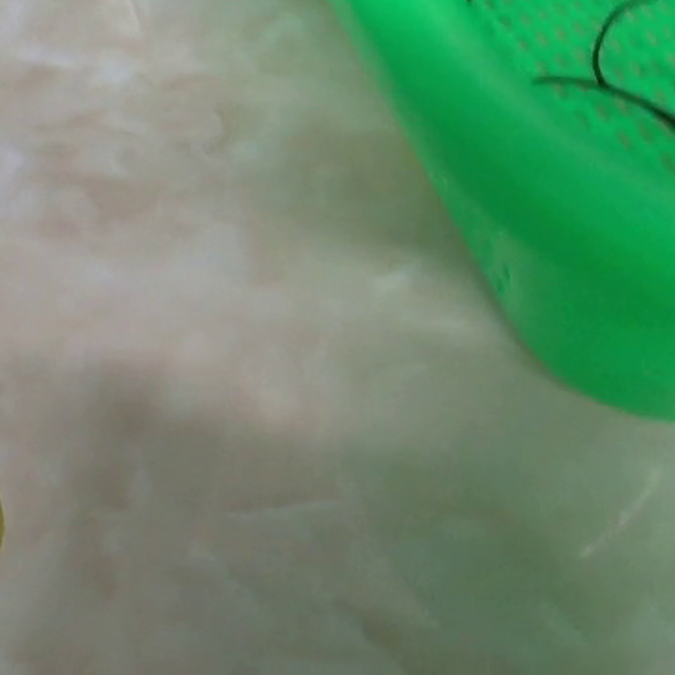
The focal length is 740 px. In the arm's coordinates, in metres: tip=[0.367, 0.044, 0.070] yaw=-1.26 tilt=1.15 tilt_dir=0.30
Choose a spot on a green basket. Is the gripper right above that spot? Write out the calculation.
Green basket: at (655, 15)
Going straight down, the gripper lands at: (354, 609)
Error right in the image ~ 0.098 m
Error up in the image ~ 0.174 m
Image right, in the arm's axes = (cos(yaw), sin(yaw)) = (cos(-1.26), sin(-1.26)) = (0.306, -0.952)
Image up, in the arm's axes = (-sin(yaw), cos(yaw)) = (0.952, 0.306)
Move = error right * image right + error up * image up = 0.098 * (0.306, -0.952) + 0.174 * (0.952, 0.306) = (0.196, -0.040) m
Target = tip + move = (0.367, 0.044) + (0.196, -0.040) = (0.563, 0.004) m
Distance to move = sqrt(0.196**2 + (-0.040)**2) = 0.200 m
Lined up (within 0.02 m)? 0.200 >= 0.02, so no
